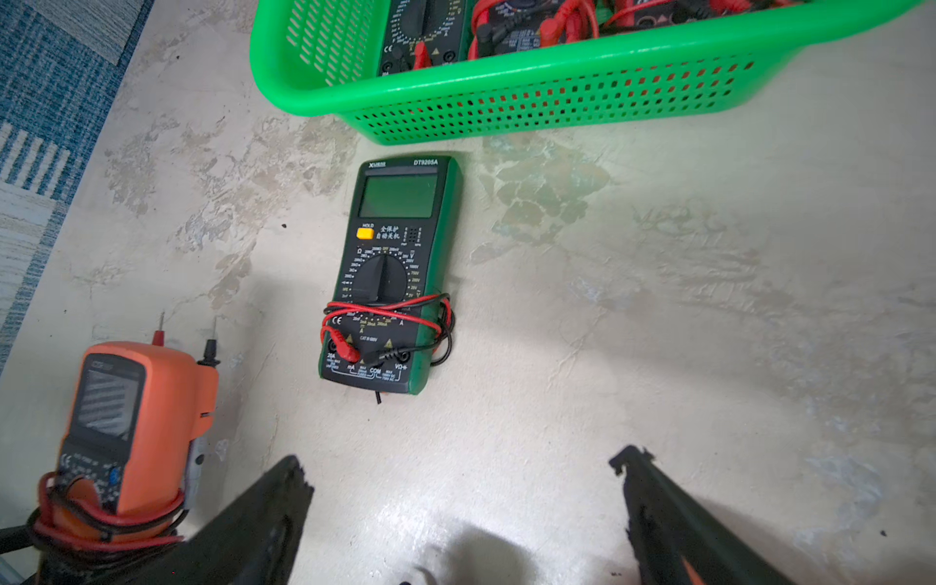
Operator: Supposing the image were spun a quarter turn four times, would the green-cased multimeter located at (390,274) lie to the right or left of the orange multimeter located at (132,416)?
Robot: right
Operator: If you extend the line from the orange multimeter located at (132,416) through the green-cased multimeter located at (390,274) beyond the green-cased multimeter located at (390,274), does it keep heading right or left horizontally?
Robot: right
